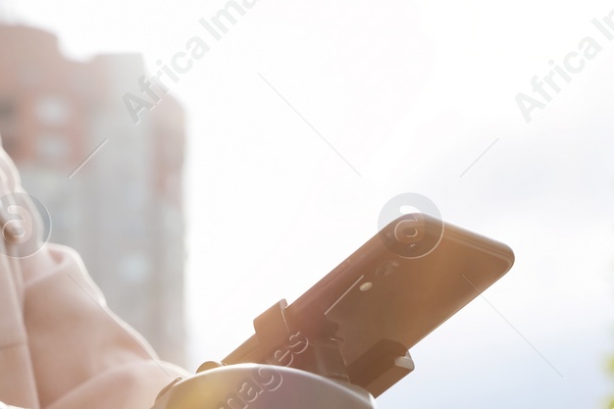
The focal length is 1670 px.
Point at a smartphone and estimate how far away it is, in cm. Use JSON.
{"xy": [383, 301], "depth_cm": 60.4}
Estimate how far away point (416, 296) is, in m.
0.608
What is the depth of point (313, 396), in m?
0.561
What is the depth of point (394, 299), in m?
0.606
